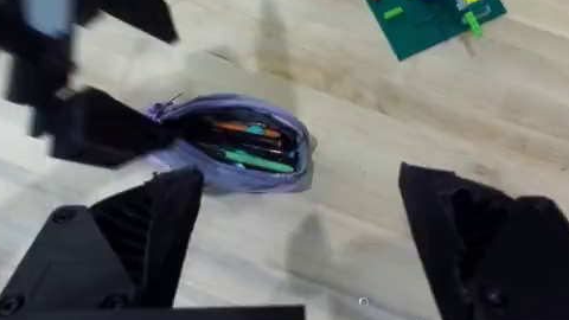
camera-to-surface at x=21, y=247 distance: 21.8 inches.
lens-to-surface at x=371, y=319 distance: 20.1 inches.
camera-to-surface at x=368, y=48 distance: 22.3 inches.
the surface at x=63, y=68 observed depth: 10.9 inches.
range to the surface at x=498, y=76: 21.6 inches.
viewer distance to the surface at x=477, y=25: 19.2 inches.
